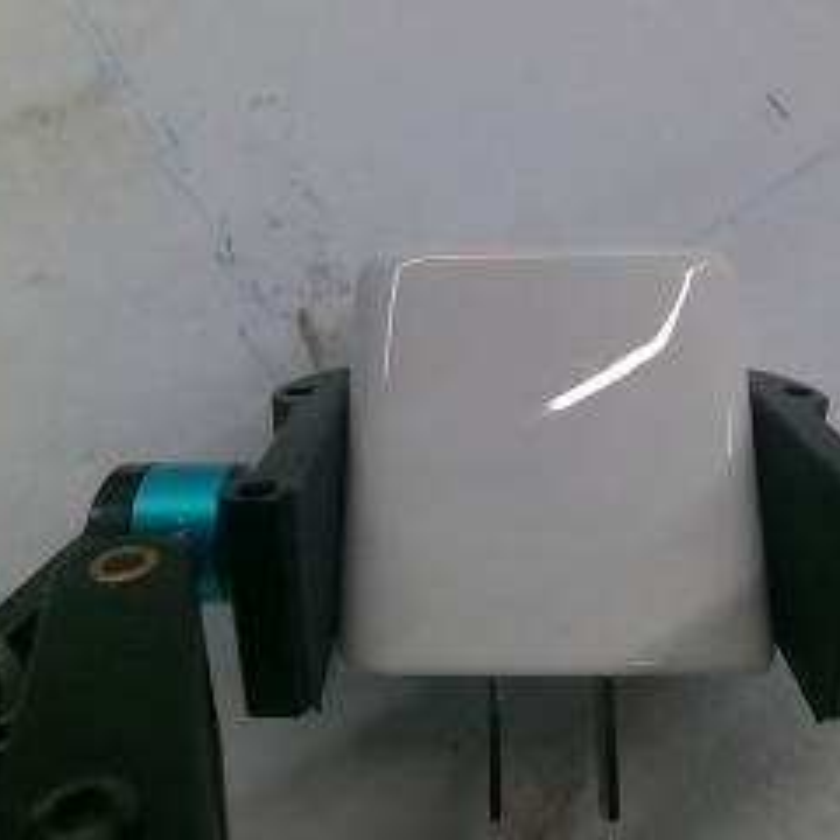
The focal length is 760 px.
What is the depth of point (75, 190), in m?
0.126
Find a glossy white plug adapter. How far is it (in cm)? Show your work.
Location: (551, 544)
Edges: (556, 253), (556, 673)
Size in pixels = 673 - 253 = 420 px
Physical size ~ 4.4 cm
Depth = focal length * physical size / size in pixels = 760 * 4.4 / 420 = 8.0 cm
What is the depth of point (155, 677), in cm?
5.2
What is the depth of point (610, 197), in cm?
12.4
